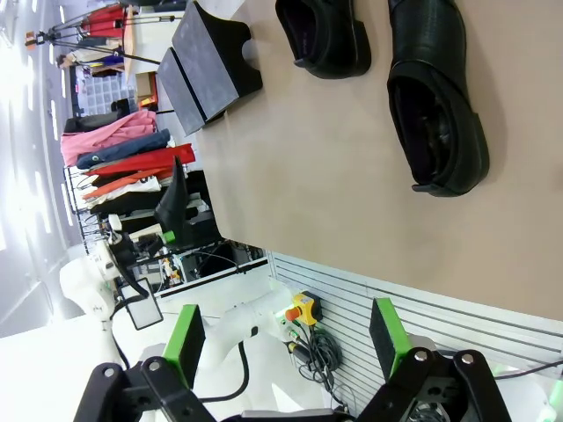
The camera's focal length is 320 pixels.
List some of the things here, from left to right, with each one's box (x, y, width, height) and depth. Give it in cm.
- pink shirt: [61, 110, 95, 56], 196.6 cm
- cardboard box: [135, 72, 21, 32], 531.3 cm
- black leather shoe: [275, 0, 96, 79], 33.9 cm
- black leather shoe: [387, 0, 102, 196], 29.8 cm

